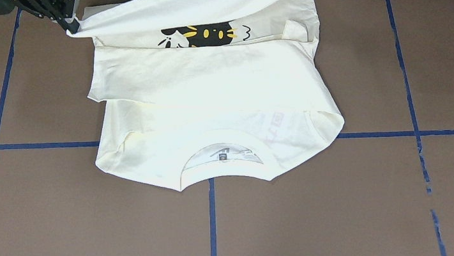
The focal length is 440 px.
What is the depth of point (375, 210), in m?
0.790
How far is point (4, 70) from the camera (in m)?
0.875
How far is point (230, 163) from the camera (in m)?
0.813
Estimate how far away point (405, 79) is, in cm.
90.5
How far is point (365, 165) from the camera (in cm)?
82.5
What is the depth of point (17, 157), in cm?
80.6
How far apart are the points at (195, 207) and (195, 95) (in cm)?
21.0
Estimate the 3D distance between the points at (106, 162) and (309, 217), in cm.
37.7
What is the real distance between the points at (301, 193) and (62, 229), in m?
0.421
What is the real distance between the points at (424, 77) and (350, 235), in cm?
36.5
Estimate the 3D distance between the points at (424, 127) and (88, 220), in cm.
65.1
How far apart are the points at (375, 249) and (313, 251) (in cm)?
11.0
